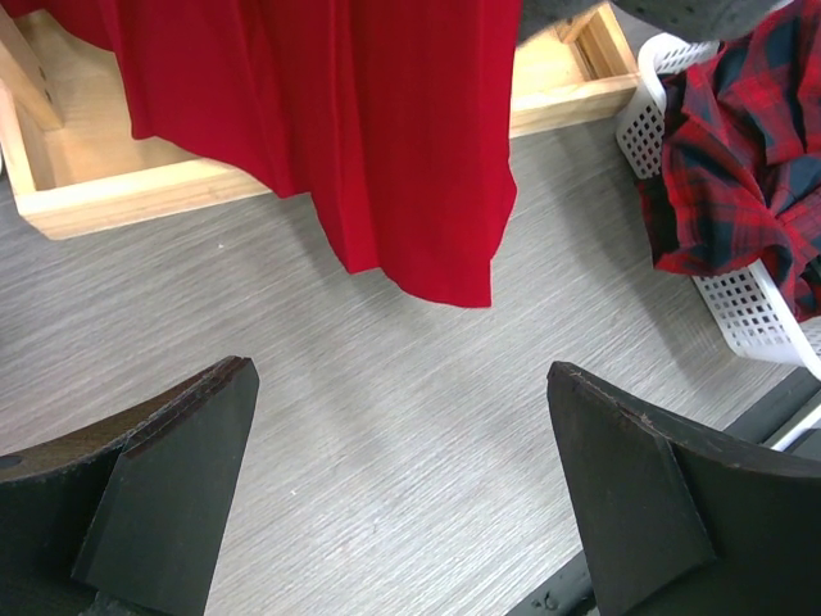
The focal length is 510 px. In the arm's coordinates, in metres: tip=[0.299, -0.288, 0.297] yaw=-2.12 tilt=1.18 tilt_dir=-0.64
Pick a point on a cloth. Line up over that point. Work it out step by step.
Cloth: at (734, 199)
Going straight down, the gripper lands at: (329, 430)
Gap right in the picture ≈ 0.299 m
Gap up in the picture ≈ 0.171 m
Picture right, in the arm's axes = (cos(yaw), sin(yaw)) = (cos(-2.12), sin(-2.12)) = (-0.522, -0.853)
Picture up, in the arm's axes = (-sin(yaw), cos(yaw)) = (0.853, -0.522)
Move = gap right × picture right + gap up × picture up = 0.299 × (-0.522, -0.853) + 0.171 × (0.853, -0.522) = (-0.010, -0.344) m
New position = tip + move = (0.299, -0.288) + (-0.010, -0.344) = (0.289, -0.632) m
Length of the move = √((-0.010)² + (-0.344)²) = 0.344 m
Lined up before moving (within 0.02 m)? 0.344 ≥ 0.02, so no
